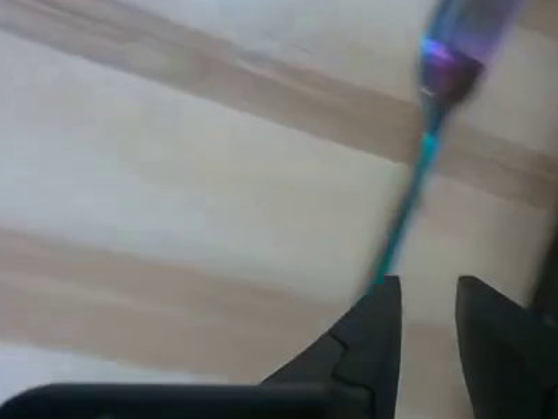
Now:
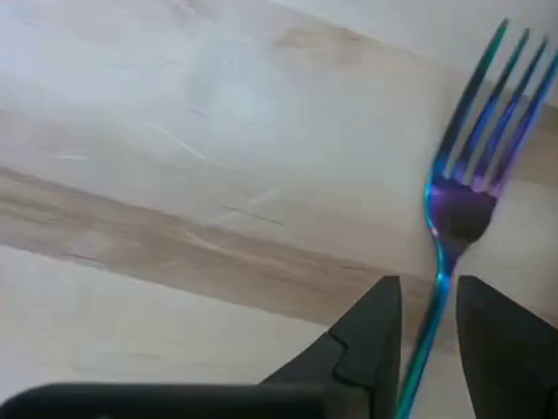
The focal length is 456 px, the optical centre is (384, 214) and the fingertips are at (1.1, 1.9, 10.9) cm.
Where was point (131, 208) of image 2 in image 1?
[183, 30]
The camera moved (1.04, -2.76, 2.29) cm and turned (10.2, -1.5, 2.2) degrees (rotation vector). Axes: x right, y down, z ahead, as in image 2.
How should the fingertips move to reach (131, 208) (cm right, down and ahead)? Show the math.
In image 1: (183, 30)
Lens distortion: small
With the camera's turn undone = (183, 30) rotated by (-10.2, 1.5, -2.2) degrees = (202, 127)
Shift in y = 127 - 208 = -81 px
Pixels from centre = 127 - 214 = -87 px
Depth = (focal length * move down - pixels from centre * move ahead) / shift = (456 * (-2.76) - (-87) * 2.29) / (-81) = (-1258.56 - (-199.23)) / (-81) = -1059.33 / (-81) = 13.1 cm
Right of the camera = (x - centre x) * depth / focal length = (131 - 384) * 13.1 / 456 = -7.3 cm
Down from the camera = (y - centre y) * depth / focal length = (208 - 214) * 13.1 / 456 = -0.2 cm
From the fingertips = (right, down, depth) - fingertips = (-7.3, -0.2, 13.1) - (1.1, 1.9, 10.9) = (-8.4, -2.1, 2.2) cm
Would the fingertips close on that exact spot? no
